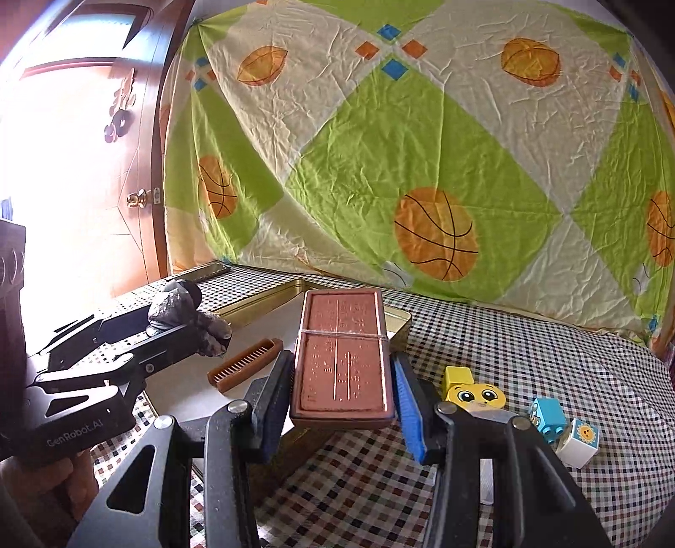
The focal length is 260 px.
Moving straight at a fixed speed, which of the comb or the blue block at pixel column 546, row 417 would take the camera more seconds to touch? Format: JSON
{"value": "the comb"}
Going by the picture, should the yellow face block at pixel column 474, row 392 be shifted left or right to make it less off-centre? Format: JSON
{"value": "left"}
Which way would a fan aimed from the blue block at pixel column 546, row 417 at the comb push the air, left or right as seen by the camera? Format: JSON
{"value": "left"}
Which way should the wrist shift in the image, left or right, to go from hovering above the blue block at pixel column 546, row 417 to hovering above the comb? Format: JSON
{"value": "left"}
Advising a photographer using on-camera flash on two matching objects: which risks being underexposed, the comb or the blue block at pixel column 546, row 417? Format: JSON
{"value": "the comb"}
